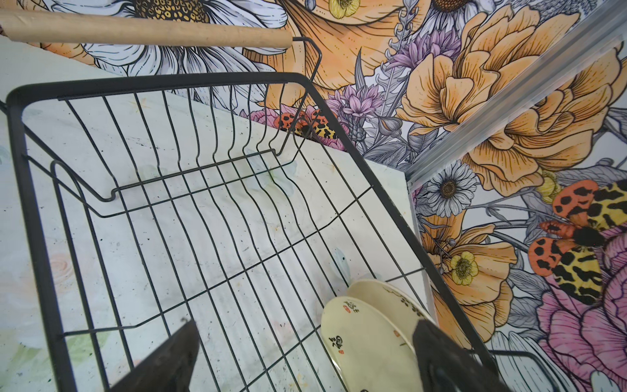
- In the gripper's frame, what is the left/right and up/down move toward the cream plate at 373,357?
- You'd move 84 millimeters to the right and 189 millimeters down.
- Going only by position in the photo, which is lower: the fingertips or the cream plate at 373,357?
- In the photo, the cream plate at 373,357 appears lower than the fingertips.
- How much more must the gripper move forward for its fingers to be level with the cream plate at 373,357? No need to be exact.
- Roughly 102 millimeters ahead of the tips.
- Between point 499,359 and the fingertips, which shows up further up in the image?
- The fingertips are further up in the image.
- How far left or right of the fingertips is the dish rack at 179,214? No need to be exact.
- 187 millimeters to the left, approximately.
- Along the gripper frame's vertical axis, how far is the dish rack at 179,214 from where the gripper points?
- For the arm to point straight at the dish rack at 179,214, its up/down shift in gripper coordinates is 69 millimeters down.
